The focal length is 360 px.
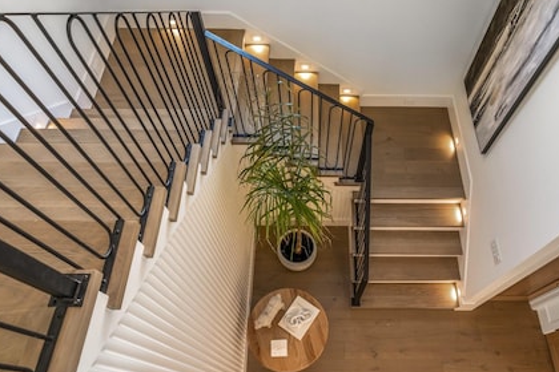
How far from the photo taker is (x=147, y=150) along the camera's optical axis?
2.20m

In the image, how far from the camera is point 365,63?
3.78 meters

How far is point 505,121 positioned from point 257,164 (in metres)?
1.79

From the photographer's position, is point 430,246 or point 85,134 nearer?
point 85,134

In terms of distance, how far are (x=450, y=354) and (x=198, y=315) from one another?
2.20 metres

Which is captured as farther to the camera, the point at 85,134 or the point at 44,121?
the point at 44,121

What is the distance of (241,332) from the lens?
3.09 m

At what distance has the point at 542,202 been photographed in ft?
6.22

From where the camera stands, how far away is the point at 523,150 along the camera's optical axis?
7.06ft

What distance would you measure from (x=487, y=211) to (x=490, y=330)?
1142 millimetres

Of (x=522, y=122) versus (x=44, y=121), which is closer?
(x=522, y=122)

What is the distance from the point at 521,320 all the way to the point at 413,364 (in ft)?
3.55

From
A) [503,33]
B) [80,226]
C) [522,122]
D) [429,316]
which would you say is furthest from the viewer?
[429,316]

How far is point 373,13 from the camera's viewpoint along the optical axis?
334cm

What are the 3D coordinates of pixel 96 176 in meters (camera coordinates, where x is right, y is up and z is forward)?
(-0.95, 0.05, 2.02)

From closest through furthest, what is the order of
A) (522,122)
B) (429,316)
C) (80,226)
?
(80,226) < (522,122) < (429,316)

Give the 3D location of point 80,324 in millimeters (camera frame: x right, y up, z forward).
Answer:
(-601, -431, 1166)

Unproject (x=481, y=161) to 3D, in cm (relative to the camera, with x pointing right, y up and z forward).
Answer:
(176, 21, 290)

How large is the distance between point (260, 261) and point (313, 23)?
7.98 ft

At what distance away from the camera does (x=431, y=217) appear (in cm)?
324

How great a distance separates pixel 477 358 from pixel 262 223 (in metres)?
2.33

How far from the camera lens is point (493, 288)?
254cm

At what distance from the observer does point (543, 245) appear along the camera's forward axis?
185cm
